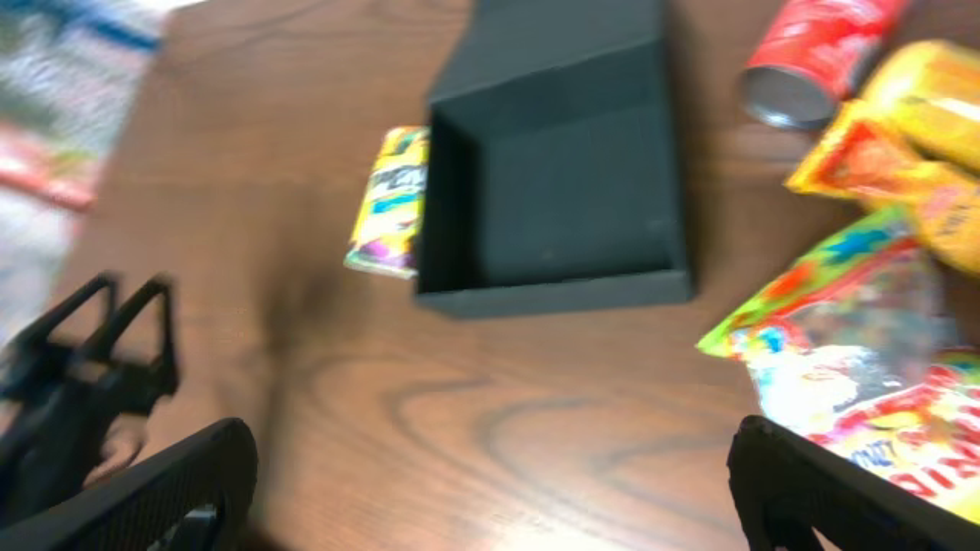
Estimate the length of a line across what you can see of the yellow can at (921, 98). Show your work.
True size ≈ 6.2 cm
Edge pixels: (921, 42), (921, 146)
Size in pixels = 146 - 42 = 104 px
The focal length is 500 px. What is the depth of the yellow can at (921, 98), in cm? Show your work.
Depth = focal length × true size / size in pixels = 500 × 6.2 / 104 = 29.8 cm
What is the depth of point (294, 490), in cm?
47.4
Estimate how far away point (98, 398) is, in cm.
33.6
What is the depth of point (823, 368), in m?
0.291
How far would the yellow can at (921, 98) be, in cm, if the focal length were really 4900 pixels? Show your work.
Depth = focal length × true size / size in pixels = 4900 × 6.2 / 104 = 292.1 cm
